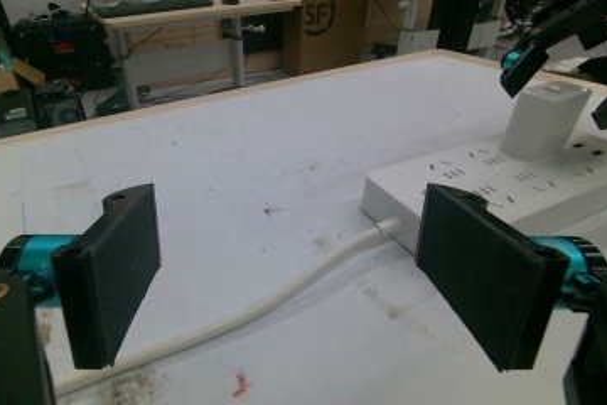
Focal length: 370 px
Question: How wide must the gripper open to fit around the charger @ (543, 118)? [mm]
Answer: 47mm

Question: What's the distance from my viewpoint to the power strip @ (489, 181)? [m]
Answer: 0.257m

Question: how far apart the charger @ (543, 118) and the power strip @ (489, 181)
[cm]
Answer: 6.3cm

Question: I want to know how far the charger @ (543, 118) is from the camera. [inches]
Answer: 10.3in

